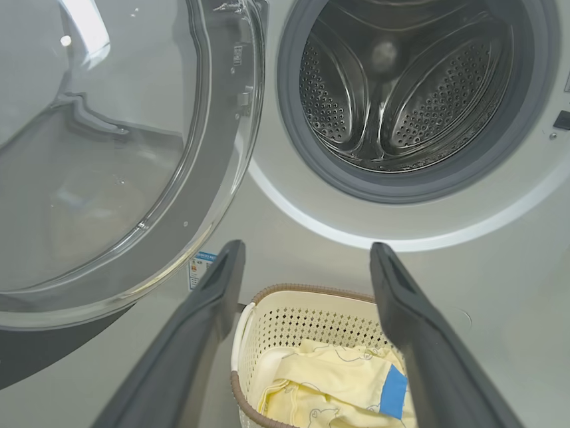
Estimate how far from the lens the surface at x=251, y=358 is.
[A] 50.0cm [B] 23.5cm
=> A
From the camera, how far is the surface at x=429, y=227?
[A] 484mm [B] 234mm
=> A
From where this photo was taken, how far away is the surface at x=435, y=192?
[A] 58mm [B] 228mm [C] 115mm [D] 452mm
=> D
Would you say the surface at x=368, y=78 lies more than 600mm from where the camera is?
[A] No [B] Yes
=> A
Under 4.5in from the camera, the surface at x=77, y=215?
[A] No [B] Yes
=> A
